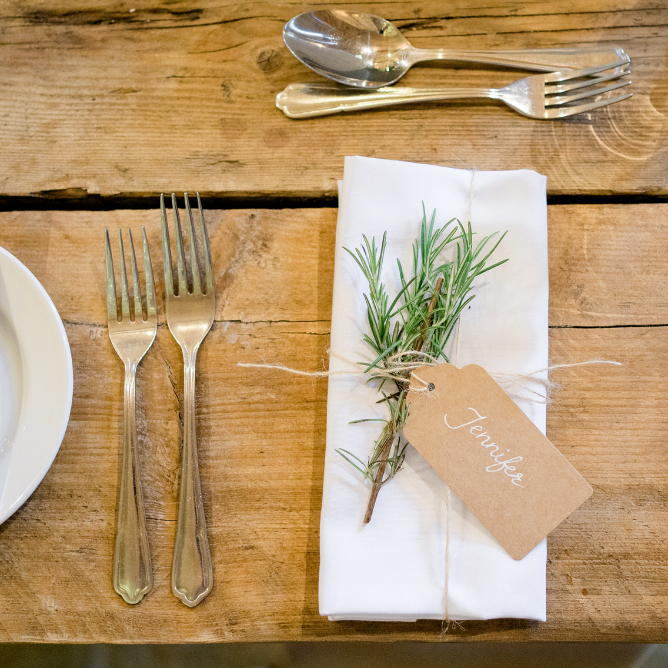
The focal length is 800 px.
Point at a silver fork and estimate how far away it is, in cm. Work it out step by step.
Position in the image: (188, 335)
Edges: (184, 196), (191, 603)
Apparent size = √((191 - 184)² + (603 - 196)²) = 407 px
Physical size ≈ 19.9 cm
Distance from the camera = focal length × physical size / apparent size = 800 × 19.9 / 407 = 39.1 cm
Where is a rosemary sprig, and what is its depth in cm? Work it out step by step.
Position in the image: (414, 325)
Edges: (366, 521), (447, 221)
Apparent size = √((447 - 366)² + (521 - 221)²) = 311 px
Physical size ≈ 15.1 cm
Distance from the camera = focal length × physical size / apparent size = 800 × 15.1 / 311 = 38.8 cm
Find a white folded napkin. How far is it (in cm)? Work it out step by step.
Position in the image: (487, 340)
Edges: (409, 621), (450, 170)
Apparent size = √((450 - 409)² + (621 - 170)²) = 453 px
Physical size ≈ 22.0 cm
Distance from the camera = focal length × physical size / apparent size = 800 × 22.0 / 453 = 38.9 cm
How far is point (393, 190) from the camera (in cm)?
41.4
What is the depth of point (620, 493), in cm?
40.2
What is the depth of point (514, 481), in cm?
37.5
